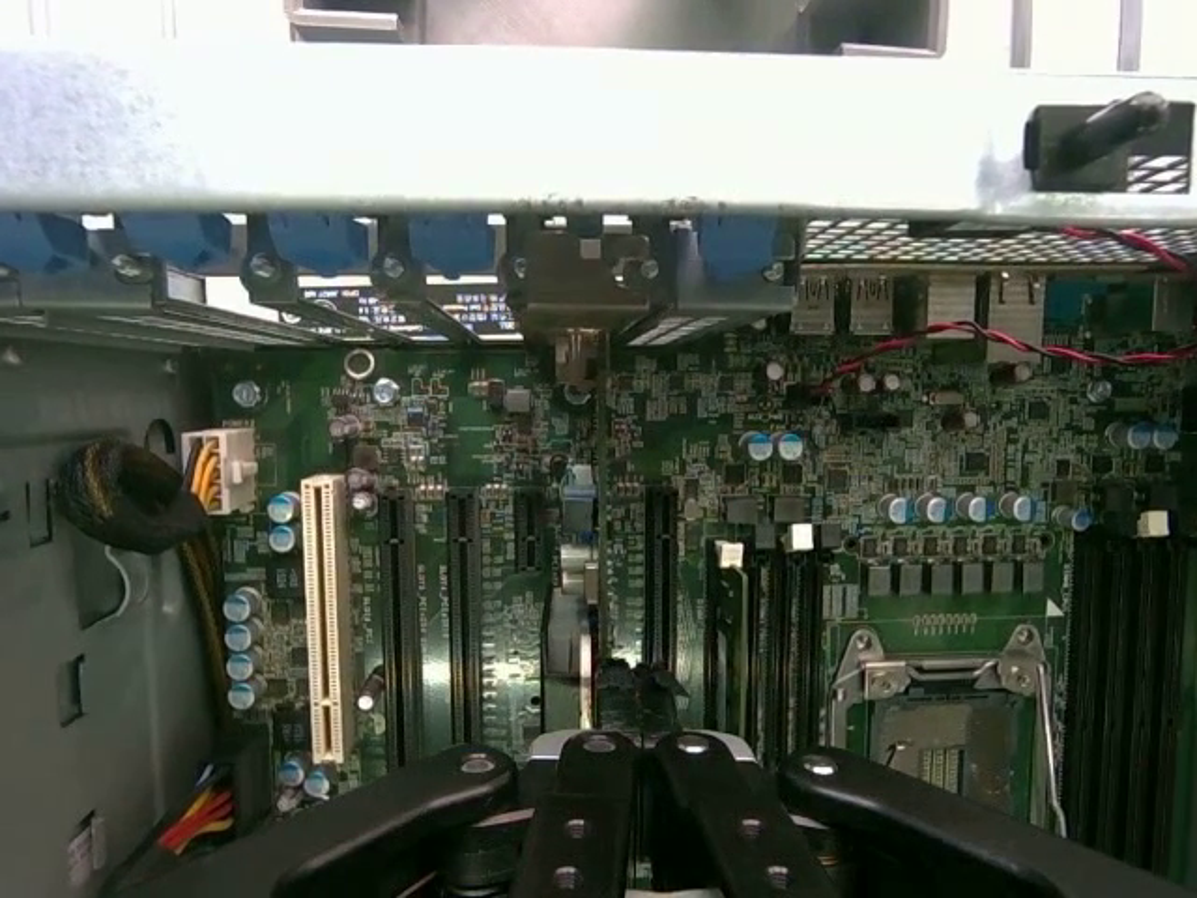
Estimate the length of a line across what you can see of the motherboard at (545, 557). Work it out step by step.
Physical size ≈ 27.7 cm
Opposite edges: (225, 548), (1091, 573)
Size in pixels = sqrt((1091 - 225)^2 + (573 - 548)^2) = 866 px
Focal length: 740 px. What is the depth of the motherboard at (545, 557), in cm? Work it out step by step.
Depth = focal length * physical size / size in pixels = 740 * 27.7 / 866 = 23.7 cm
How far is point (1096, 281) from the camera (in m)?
0.219
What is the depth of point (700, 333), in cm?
18.0
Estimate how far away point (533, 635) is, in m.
0.234
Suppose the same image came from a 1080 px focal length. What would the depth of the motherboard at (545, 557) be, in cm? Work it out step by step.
Depth = focal length * physical size / size in pixels = 1080 * 27.7 / 866 = 34.5 cm
